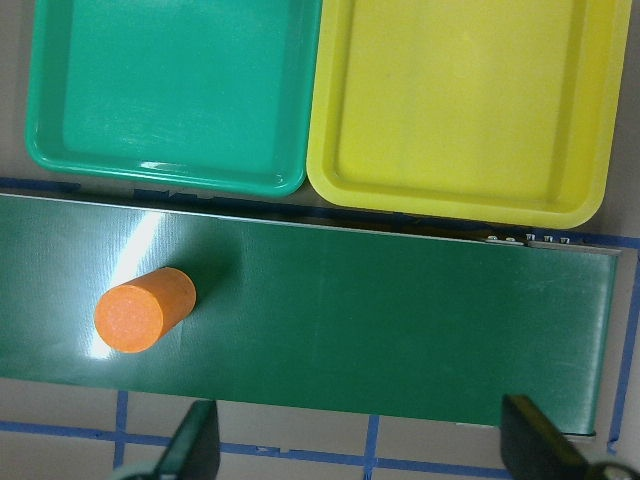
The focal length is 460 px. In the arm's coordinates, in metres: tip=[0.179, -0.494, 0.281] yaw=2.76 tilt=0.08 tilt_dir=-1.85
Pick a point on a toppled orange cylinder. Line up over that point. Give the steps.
Toppled orange cylinder: at (141, 309)
Spot straight below the gripper: (340, 309)
Error right in the picture ≈ -0.128 m
Error up in the picture ≈ 0.016 m
Picture right, in the arm's axes = (cos(yaw), sin(yaw)) = (cos(2.76), sin(2.76)) = (-0.928, 0.372)
Picture up, in the arm's axes = (-sin(yaw), cos(yaw)) = (-0.372, -0.928)
Move = error right × picture right + error up × picture up = -0.128 × (-0.928, 0.372) + 0.016 × (-0.372, -0.928) = (0.113, -0.062) m
Goal = tip + move = (0.179, -0.494) + (0.113, -0.062) = (0.292, -0.556) m
Length of the move = √(0.113² + (-0.062)²) = 0.129 m
Already lined up (within 0.02 m)? 0.129 ≥ 0.02, so no
